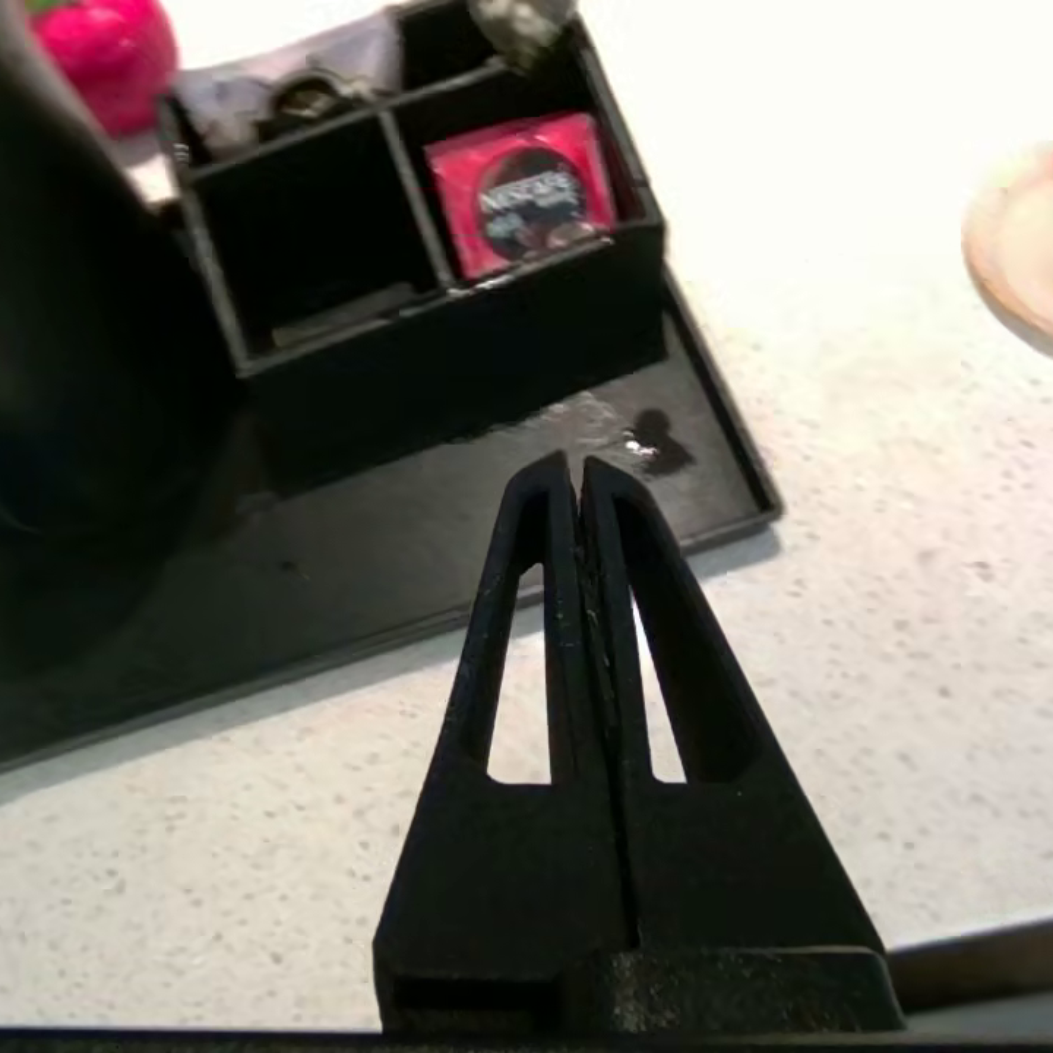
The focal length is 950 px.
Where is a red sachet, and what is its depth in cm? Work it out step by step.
Pixel: (522, 177)
Endpoints: (447, 213), (604, 166)
Apparent size = sqrt((604 - 447)^2 + (213 - 166)^2) = 164 px
Actual size: about 6.2 cm
Distance = focal length * actual size / apparent size = 950 * 6.2 / 164 = 35.9 cm
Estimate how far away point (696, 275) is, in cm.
40.2
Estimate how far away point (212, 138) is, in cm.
36.2
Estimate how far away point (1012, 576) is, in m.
0.34
